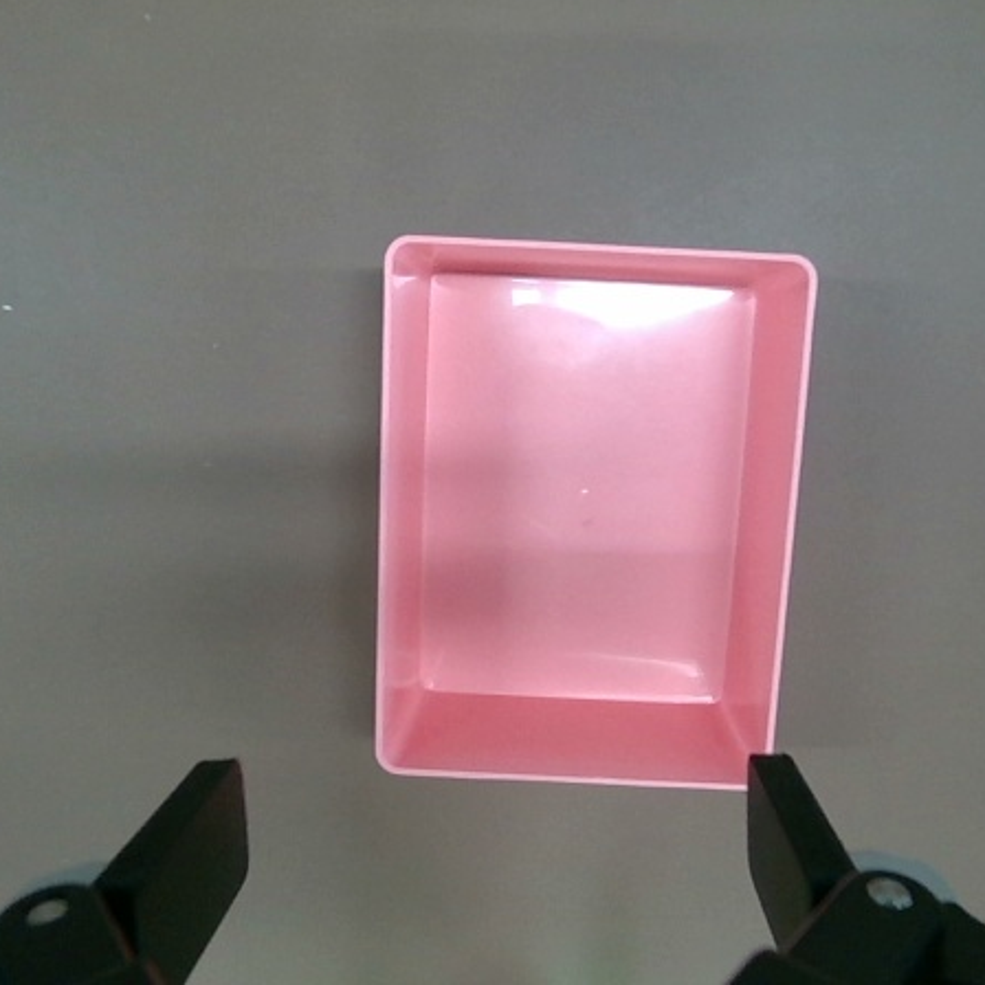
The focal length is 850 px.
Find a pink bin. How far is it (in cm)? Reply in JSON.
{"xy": [594, 403], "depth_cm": 58.2}
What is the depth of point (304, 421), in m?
0.587
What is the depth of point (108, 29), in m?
0.549
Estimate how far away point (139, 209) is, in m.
0.566
